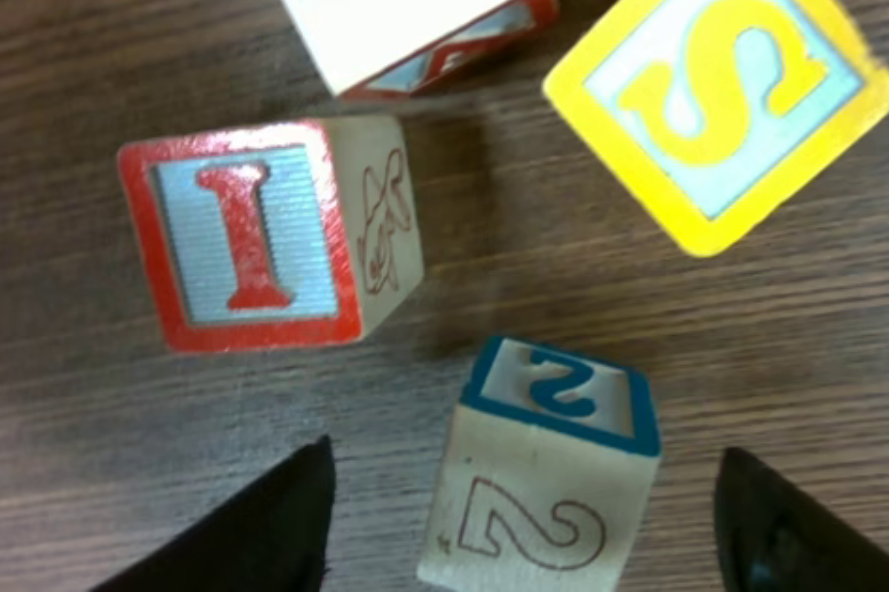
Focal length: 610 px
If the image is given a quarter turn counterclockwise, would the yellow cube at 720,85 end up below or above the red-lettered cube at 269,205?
Above.

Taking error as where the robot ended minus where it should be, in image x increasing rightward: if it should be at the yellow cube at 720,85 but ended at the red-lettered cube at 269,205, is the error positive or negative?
Negative.

